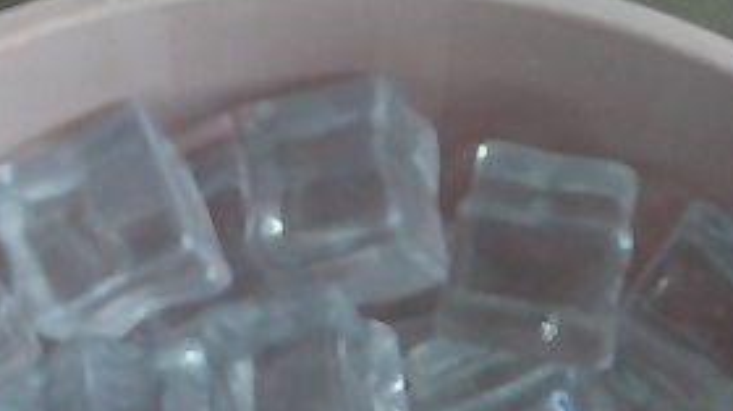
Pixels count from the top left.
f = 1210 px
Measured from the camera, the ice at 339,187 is 15.3 cm away.
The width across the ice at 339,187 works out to 2.4 cm.
